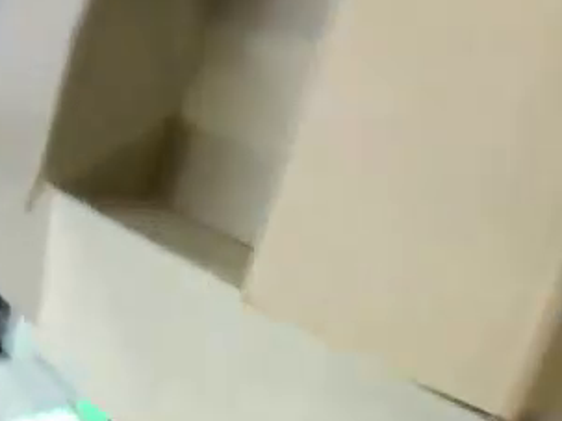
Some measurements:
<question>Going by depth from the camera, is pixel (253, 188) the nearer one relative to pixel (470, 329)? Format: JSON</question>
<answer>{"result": false}</answer>
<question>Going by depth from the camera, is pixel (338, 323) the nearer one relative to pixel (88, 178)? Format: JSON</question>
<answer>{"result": true}</answer>
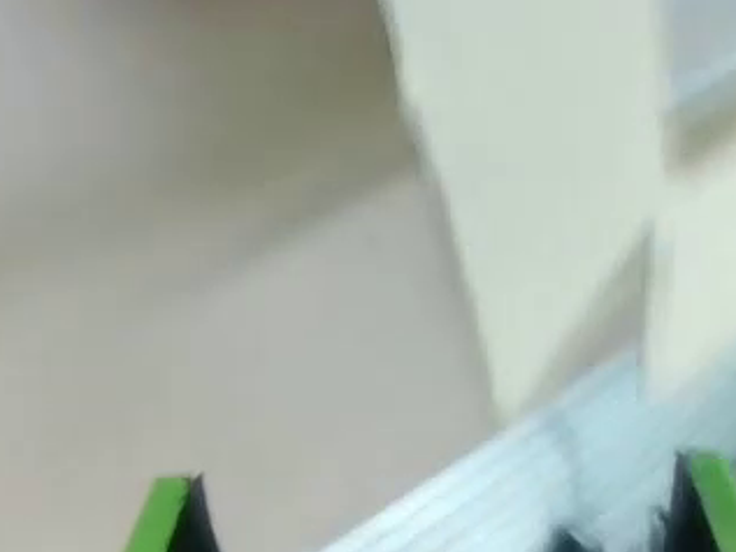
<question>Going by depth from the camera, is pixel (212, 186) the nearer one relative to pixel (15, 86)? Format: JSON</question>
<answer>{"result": false}</answer>
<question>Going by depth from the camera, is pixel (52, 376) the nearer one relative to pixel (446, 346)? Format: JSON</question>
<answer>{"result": true}</answer>
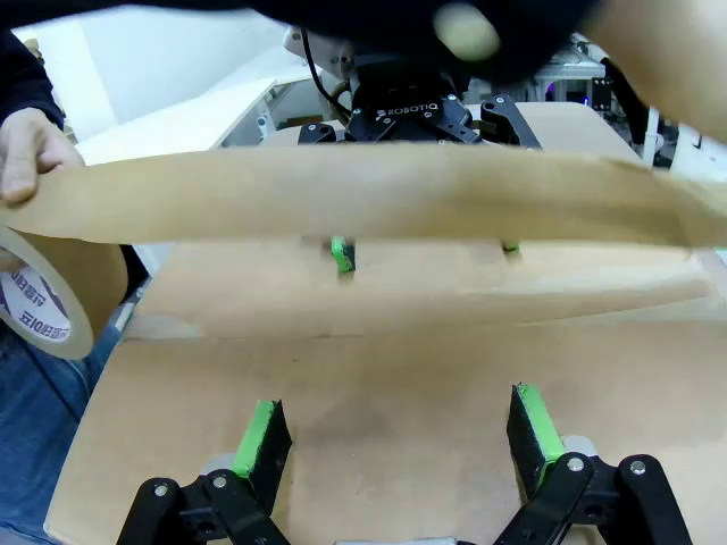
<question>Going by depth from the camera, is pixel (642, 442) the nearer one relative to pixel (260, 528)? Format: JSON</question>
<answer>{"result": false}</answer>
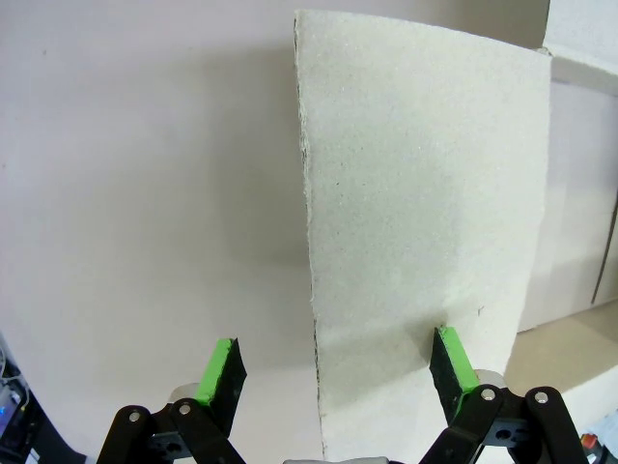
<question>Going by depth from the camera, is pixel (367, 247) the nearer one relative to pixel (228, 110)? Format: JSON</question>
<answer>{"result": true}</answer>
